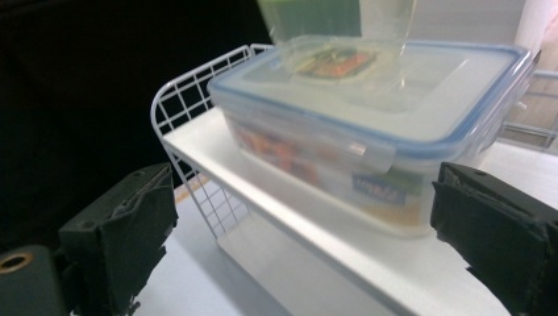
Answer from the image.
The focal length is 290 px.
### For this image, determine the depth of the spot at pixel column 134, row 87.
roughly 1135 mm

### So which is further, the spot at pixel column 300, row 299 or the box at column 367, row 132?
the spot at pixel column 300, row 299

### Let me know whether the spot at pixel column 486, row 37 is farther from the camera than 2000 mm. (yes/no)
no

